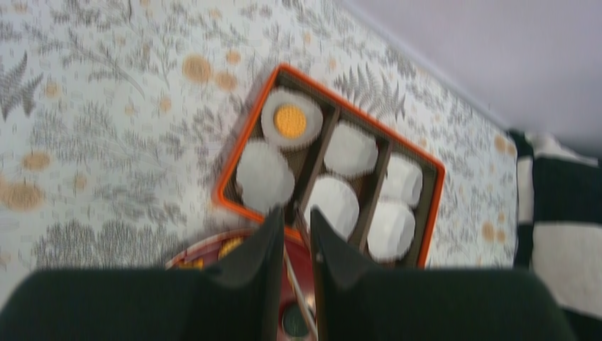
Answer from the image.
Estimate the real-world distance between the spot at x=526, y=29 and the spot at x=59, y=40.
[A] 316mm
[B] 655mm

B

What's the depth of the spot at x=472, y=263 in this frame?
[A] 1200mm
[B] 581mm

B

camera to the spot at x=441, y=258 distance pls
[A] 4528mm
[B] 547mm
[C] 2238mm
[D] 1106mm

B

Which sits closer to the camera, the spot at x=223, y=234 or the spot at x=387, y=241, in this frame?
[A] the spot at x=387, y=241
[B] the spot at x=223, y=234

B

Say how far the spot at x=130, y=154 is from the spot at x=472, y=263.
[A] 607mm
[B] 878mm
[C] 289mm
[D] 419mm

A

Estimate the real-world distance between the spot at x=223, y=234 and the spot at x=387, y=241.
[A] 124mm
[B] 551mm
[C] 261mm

C

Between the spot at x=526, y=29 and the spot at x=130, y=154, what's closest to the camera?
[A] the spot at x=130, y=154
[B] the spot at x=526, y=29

A

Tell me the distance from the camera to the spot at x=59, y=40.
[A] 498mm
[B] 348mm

B

